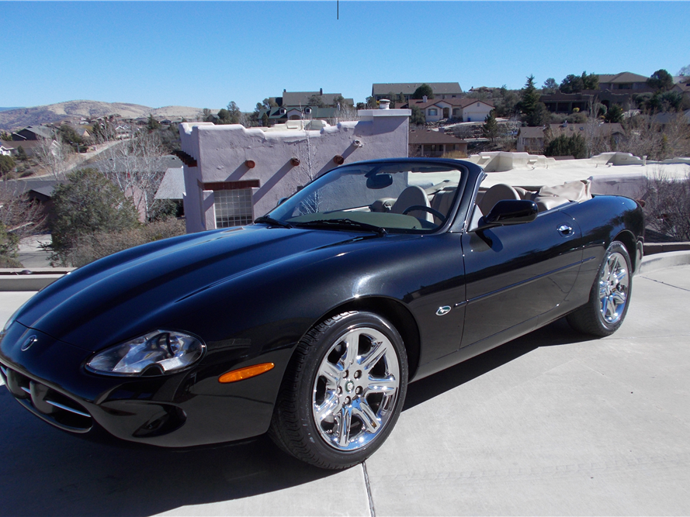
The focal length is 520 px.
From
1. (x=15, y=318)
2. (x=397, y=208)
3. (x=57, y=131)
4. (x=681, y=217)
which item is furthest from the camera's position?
(x=57, y=131)

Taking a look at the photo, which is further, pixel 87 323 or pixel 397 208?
pixel 397 208

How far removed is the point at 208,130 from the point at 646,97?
7687cm

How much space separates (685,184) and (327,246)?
31.1ft

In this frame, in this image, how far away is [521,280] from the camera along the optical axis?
10.4ft

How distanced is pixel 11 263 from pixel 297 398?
50.5 feet

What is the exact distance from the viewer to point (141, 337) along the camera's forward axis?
2.06 meters

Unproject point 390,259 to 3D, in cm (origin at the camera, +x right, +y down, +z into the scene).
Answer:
(23, 0, 261)

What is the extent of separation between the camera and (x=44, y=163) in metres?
50.7

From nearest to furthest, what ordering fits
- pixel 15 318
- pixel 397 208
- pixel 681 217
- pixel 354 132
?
pixel 15 318 → pixel 397 208 → pixel 681 217 → pixel 354 132

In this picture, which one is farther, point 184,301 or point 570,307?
point 570,307

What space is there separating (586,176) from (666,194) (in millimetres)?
8429

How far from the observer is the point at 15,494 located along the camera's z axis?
230cm

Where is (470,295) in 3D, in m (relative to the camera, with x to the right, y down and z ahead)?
(0.69, 0.21, 2.86)

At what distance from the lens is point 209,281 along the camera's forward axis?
2.38 meters

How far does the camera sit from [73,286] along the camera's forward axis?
2834 mm

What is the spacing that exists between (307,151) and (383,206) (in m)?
15.8

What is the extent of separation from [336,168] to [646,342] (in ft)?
9.14

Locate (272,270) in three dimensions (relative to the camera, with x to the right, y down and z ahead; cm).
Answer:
(-33, 5, 240)

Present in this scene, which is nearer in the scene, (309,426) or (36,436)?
(309,426)

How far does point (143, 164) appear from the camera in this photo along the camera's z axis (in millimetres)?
41548

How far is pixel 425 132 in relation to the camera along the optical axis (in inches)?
2344

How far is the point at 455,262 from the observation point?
283 cm
